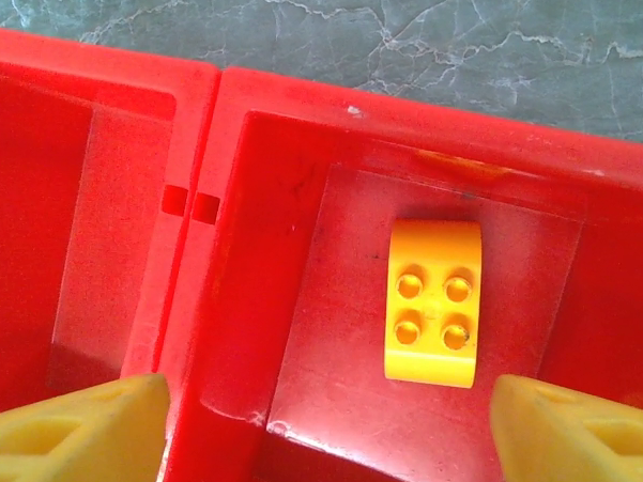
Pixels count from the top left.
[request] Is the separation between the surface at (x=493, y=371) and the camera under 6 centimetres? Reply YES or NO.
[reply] NO
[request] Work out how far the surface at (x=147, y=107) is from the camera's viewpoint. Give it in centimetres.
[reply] I'd say 13.3 centimetres.
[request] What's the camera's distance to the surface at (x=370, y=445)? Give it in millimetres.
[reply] The camera is 173 millimetres from the surface at (x=370, y=445).
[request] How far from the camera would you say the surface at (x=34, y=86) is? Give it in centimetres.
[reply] About 15.1 centimetres.
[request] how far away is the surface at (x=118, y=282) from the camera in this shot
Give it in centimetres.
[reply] Approximately 20.2 centimetres.
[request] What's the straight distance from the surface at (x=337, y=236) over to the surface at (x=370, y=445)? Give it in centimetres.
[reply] It's about 8.8 centimetres.
